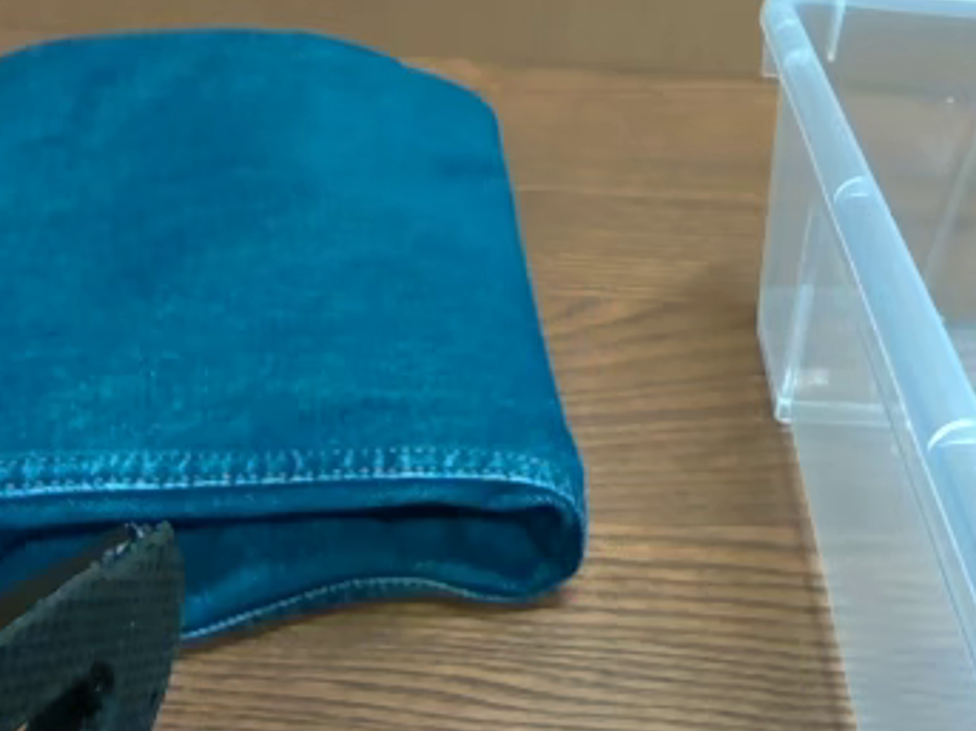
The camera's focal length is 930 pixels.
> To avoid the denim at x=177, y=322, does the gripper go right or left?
right
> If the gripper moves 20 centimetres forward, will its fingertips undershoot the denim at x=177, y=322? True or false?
false
